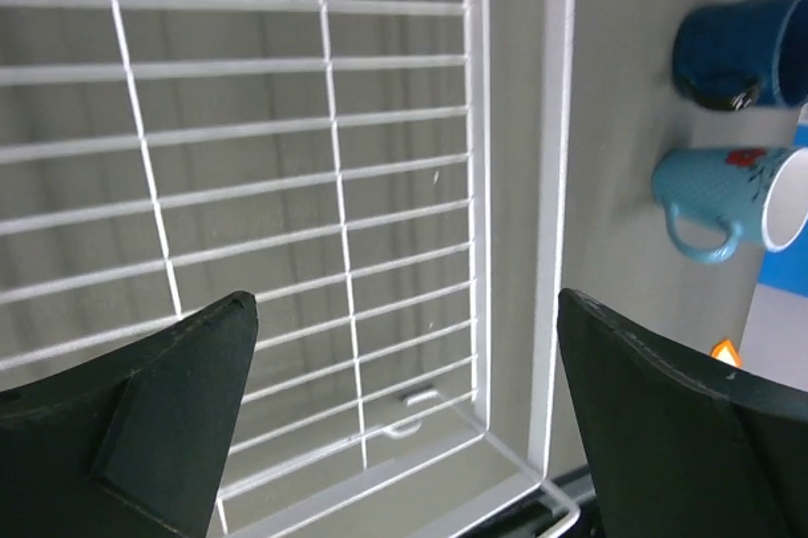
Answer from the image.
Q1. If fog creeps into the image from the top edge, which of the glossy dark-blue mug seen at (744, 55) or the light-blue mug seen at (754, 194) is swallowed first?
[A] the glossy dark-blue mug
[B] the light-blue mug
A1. A

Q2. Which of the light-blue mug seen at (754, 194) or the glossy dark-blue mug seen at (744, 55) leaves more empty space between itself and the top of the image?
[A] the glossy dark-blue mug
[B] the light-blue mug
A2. B

